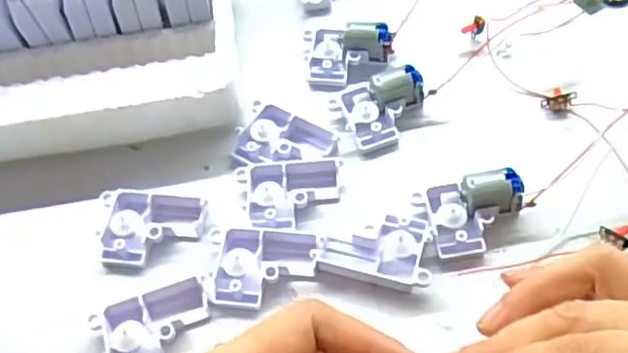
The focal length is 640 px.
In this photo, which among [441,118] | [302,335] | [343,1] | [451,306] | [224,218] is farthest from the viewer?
[343,1]

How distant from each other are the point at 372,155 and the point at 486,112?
7.0 centimetres

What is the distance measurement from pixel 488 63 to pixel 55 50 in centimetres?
24.2

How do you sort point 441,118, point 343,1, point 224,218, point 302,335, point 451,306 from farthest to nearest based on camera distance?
point 343,1
point 441,118
point 224,218
point 451,306
point 302,335

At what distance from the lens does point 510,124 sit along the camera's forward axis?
0.346m

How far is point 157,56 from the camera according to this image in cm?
35.6

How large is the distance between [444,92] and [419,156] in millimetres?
43

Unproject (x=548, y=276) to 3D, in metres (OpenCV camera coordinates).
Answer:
(0.083, 0.035, 0.227)

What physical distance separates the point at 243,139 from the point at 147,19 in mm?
90

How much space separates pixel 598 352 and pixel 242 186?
0.185 m

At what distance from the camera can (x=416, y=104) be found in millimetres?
347

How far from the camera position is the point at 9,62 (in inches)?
14.18

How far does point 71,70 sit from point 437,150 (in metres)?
0.205

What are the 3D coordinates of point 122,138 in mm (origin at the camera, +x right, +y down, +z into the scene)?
(-100, -20, 339)

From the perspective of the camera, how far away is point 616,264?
8.67 inches

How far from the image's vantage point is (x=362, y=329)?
21.6cm

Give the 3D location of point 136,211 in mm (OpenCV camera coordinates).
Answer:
(-86, 17, 317)

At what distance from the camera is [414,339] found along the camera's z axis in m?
0.281

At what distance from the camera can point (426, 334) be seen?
28.1cm

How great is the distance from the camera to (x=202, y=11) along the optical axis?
0.356 m

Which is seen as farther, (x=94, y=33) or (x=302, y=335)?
(x=94, y=33)

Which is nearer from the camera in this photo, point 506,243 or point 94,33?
point 506,243

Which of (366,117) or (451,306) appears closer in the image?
(451,306)
